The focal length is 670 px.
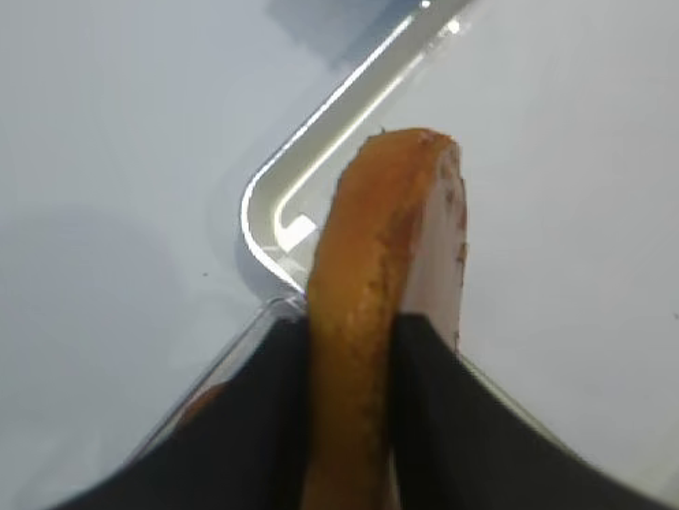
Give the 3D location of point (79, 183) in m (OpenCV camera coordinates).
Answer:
(-0.134, -0.037, 0.346)

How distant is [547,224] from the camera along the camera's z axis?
13.09 inches

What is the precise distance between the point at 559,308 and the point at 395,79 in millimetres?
141

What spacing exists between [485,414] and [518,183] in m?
0.27

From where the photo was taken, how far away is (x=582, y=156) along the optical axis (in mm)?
336

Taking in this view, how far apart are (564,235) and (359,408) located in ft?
0.81

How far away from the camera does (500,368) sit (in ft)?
1.06

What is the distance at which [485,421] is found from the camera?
82 millimetres

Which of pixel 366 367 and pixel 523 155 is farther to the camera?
pixel 523 155

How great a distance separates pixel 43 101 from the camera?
35.3 centimetres

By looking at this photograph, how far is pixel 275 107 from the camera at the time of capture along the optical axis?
0.35m

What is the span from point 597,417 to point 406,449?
24.7 cm

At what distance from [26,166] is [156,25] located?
0.10m

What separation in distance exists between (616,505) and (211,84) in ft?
1.06

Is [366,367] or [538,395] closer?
[366,367]

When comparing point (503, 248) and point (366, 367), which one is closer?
point (366, 367)

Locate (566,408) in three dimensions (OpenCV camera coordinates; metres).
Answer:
(0.108, 0.072, 0.321)

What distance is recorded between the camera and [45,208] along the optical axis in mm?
345

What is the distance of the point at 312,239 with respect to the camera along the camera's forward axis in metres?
0.34

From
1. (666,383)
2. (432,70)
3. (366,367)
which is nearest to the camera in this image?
(366,367)

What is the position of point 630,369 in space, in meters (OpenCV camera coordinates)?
(0.138, 0.054, 0.322)

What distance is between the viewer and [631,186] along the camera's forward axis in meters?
0.33

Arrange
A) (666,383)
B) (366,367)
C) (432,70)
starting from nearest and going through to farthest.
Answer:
(366,367) → (666,383) → (432,70)
